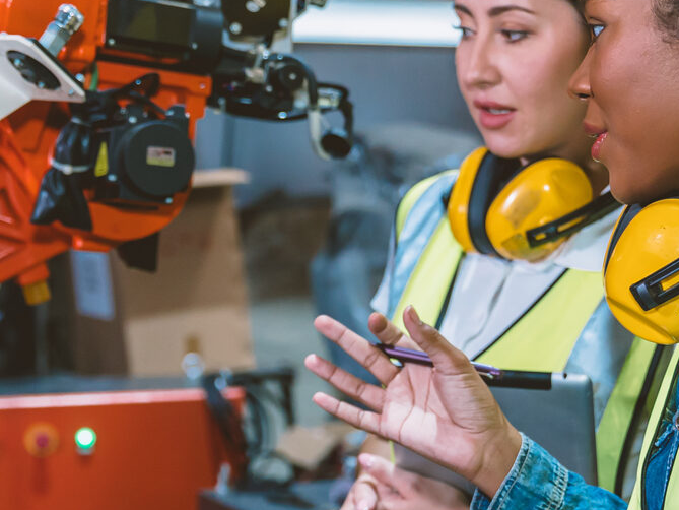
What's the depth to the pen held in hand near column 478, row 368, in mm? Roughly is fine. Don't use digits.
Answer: One thousand one hundred seventy-one millimetres
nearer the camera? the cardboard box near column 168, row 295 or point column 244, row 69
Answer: Point column 244, row 69
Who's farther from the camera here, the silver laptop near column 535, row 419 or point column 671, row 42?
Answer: The silver laptop near column 535, row 419
